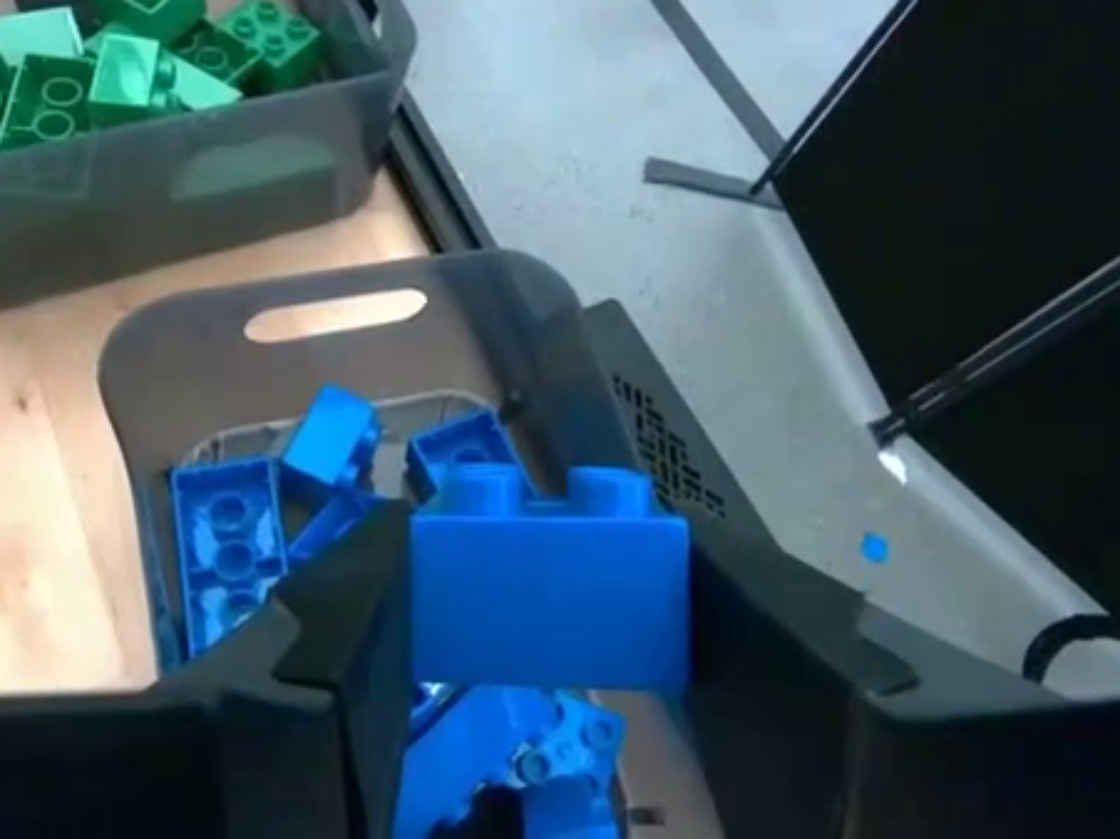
Does the small blue block at 331,450 measure less than 1.5 cm from side to side? (Y/N) N
What's the distance to the blue brick at 470,440 from the camera position? Tell me briefly. In camera coordinates, the blue brick at 470,440 has a depth of 28 cm.
depth of the small blue block at 331,450
Tell me briefly. From the lens, the small blue block at 331,450 is about 26 cm away.
